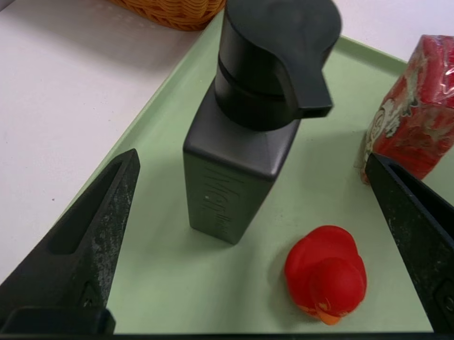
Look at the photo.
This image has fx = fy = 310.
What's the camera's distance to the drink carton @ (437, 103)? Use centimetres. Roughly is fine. Somewhere near 14 centimetres.
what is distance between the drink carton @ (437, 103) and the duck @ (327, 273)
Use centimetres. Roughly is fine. Estimated: 9 centimetres.
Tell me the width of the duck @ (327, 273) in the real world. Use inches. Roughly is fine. My estimate is 2 inches.
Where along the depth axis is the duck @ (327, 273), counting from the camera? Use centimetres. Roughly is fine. Estimated at 15 centimetres.
